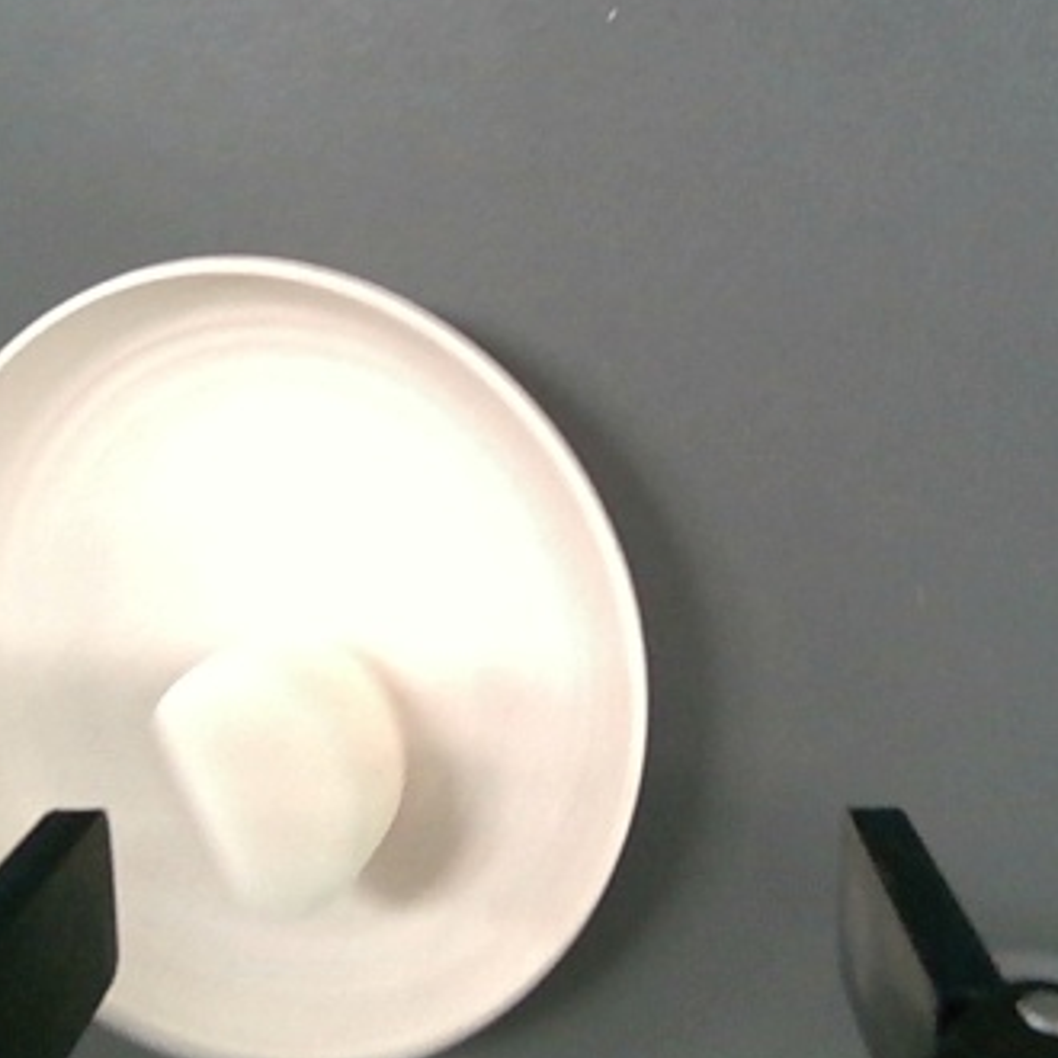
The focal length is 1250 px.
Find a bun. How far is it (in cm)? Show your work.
Location: (277, 780)
Edge pixels: (239, 647), (355, 880)
Span in pixels = √((355 − 239)² + (880 − 647)²) = 260 px
Actual span ≈ 6.1 cm
Distance = focal length × actual span / span in pixels = 1250 × 6.1 / 260 = 29.3 cm
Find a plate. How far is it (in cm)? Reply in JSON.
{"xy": [463, 444], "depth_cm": 29.6}
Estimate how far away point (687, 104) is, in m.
0.281
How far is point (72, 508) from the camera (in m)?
0.323
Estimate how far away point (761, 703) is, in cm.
28.7
